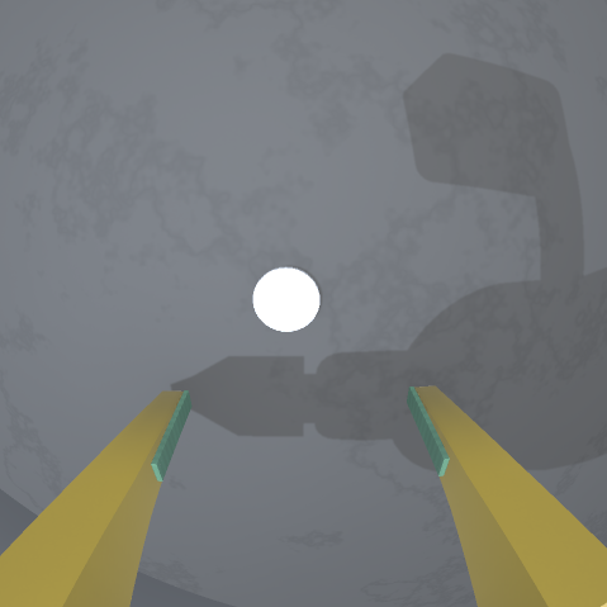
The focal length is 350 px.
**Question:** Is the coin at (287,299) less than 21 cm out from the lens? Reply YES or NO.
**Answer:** YES

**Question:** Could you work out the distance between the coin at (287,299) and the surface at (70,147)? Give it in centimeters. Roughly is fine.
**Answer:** 8

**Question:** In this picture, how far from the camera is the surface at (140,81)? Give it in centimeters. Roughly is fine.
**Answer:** 8

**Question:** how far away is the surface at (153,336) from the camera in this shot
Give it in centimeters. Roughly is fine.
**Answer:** 10

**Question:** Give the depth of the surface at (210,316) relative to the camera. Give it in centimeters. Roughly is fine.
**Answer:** 10

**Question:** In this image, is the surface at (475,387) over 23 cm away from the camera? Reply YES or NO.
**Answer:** NO

